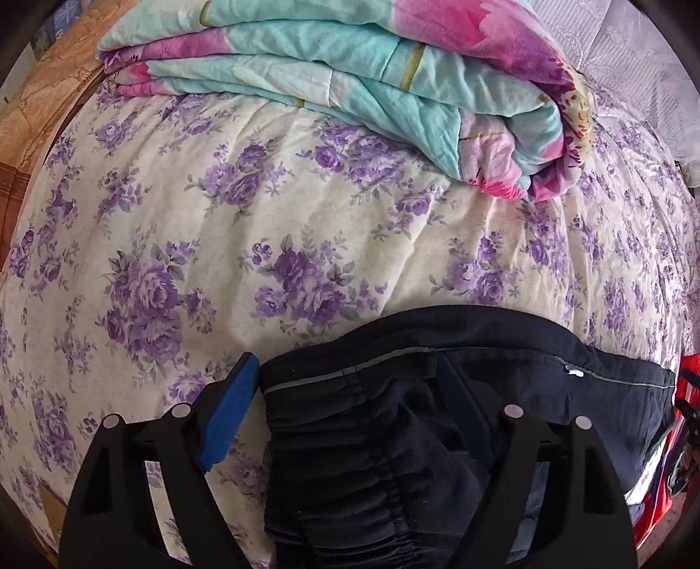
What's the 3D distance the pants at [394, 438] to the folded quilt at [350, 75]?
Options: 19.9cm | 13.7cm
19.9cm
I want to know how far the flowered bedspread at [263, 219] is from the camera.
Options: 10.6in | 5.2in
5.2in
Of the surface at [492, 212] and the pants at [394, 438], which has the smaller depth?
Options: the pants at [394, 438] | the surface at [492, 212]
the pants at [394, 438]
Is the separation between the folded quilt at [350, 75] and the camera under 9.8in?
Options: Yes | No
Yes
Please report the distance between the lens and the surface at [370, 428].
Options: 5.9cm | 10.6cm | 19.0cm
10.6cm
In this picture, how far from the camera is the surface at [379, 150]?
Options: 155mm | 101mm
155mm
